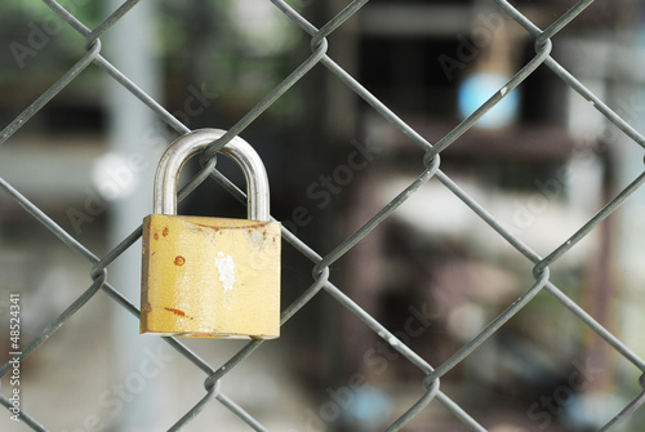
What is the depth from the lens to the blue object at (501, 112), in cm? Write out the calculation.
Edges: (457, 100), (519, 100)
Physical size parallel to the image plane ~ 8.4 cm
Size in the image = 519 - 457 = 62 px
Focal length ~ 1320 px
Depth = focal length * physical size / size in the image = 1320 * 8.4 / 62 = 178.8 cm
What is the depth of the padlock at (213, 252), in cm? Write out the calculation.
Edges: (210, 128), (210, 337)
Physical size parallel to the image plane ~ 6.1 cm
Size in the image = 337 - 128 = 209 px
Depth = focal length * physical size / size in the image = 1320 * 6.1 / 209 = 38.5 cm
